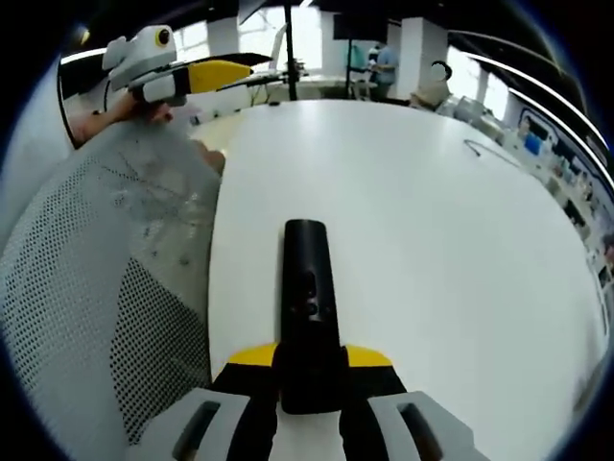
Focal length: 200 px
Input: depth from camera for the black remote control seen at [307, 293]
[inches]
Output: Estimated at 4.8 inches.
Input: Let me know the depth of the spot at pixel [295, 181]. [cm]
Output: It's roughly 25.3 centimetres from the lens.
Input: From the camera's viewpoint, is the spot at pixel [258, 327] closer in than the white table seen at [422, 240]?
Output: yes
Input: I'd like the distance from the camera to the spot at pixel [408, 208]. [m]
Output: Looks like 0.217 metres.
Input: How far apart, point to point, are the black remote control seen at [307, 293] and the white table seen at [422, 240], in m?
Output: The distance is about 0.140 metres.
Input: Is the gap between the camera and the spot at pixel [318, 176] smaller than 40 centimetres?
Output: yes
